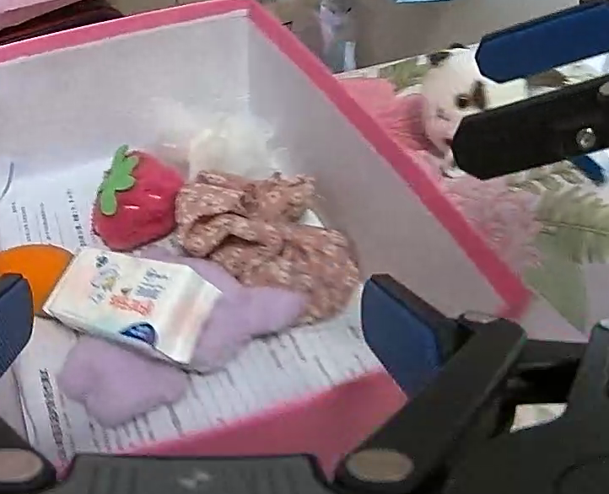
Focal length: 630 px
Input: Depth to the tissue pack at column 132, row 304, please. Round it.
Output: 28 cm
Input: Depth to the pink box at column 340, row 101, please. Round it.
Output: 32 cm
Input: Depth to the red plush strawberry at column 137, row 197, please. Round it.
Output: 36 cm
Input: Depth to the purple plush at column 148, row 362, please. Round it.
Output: 29 cm
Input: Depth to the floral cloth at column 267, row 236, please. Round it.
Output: 33 cm
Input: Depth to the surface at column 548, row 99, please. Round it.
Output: 14 cm
